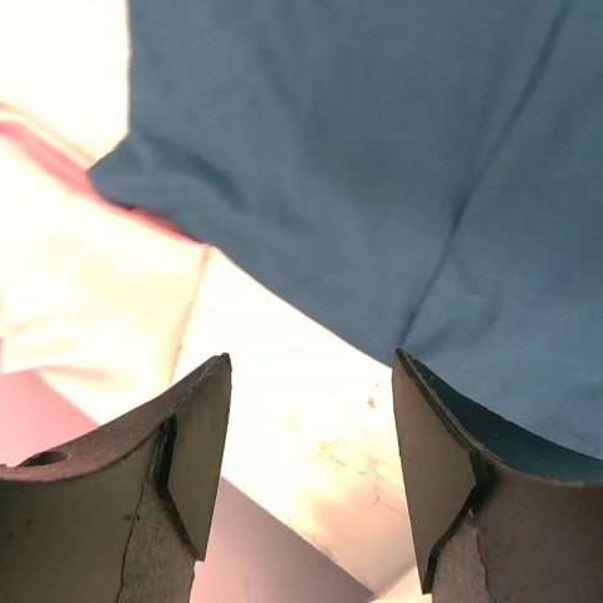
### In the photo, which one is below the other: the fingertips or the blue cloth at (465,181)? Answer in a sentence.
In the photo, the fingertips are below the blue cloth at (465,181).

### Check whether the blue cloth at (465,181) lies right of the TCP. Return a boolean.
true

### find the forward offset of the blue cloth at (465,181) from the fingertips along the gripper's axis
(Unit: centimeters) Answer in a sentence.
Along where the gripper points, the separation between its tips and the blue cloth at (465,181) is 9.6 cm.

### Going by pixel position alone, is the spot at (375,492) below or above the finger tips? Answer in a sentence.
The spot at (375,492) appears below the finger tips in the photo.

